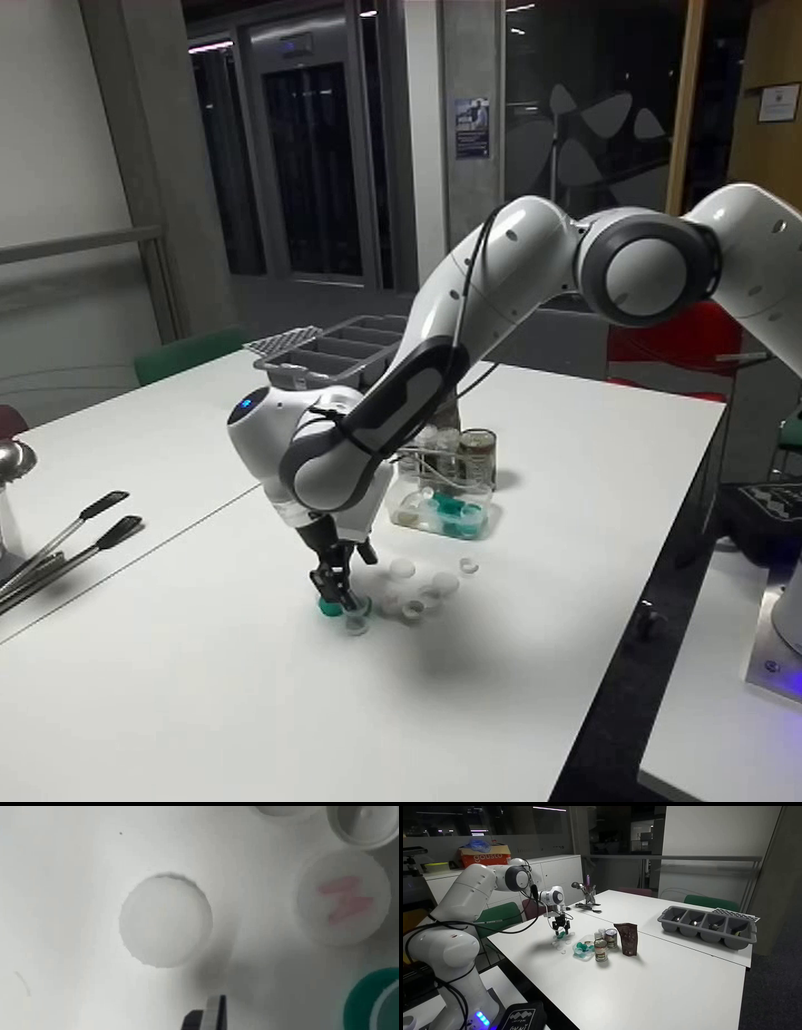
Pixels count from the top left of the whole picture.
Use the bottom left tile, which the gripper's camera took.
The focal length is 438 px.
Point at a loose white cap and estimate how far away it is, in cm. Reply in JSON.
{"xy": [166, 920], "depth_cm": 18.8}
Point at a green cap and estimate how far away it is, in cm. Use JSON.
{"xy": [360, 1015], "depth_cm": 17.8}
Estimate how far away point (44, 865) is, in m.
0.206
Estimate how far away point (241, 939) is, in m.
0.191
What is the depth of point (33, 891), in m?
0.207
